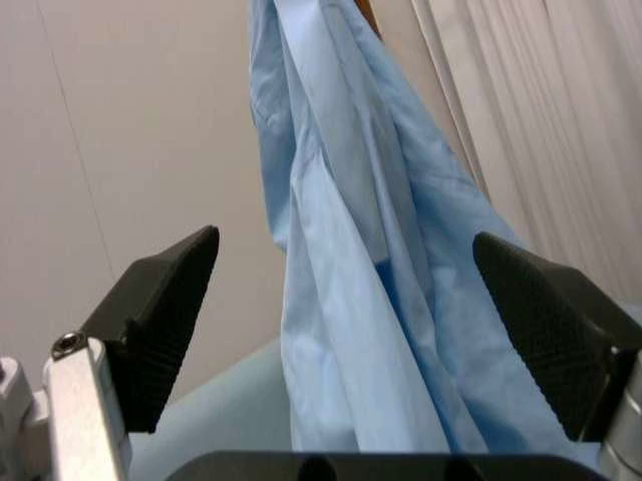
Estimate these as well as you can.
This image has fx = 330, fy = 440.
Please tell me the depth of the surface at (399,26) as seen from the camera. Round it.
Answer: The camera is 111 centimeters from the surface at (399,26).
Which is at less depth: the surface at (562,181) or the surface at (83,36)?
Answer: The surface at (83,36) is closer.
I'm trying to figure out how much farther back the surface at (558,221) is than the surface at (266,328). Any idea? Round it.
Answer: Something like 25 centimeters.
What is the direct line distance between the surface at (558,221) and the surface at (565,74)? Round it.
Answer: Close to 32 centimeters.
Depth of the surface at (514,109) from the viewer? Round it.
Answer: 101 centimeters, roughly.
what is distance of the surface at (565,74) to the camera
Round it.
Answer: Somewhere near 89 centimeters.
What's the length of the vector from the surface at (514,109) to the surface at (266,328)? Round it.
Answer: 90 centimeters or so.
